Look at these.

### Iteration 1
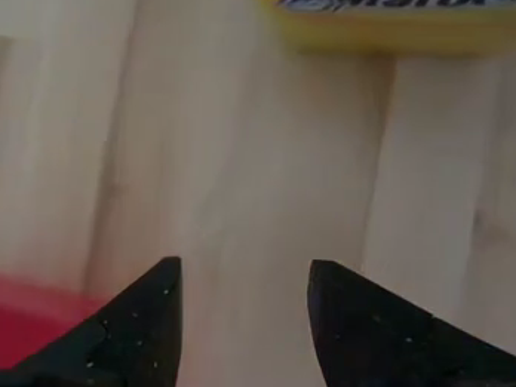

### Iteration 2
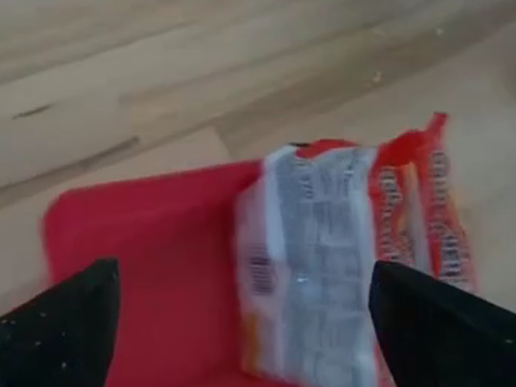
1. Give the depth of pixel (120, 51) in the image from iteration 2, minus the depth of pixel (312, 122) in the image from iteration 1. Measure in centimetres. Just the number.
5.8
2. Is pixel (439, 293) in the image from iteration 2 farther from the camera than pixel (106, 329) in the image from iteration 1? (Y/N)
Y
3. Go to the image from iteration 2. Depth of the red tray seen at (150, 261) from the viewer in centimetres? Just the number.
28.3
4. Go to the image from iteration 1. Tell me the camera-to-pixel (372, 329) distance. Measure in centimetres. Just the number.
7.5
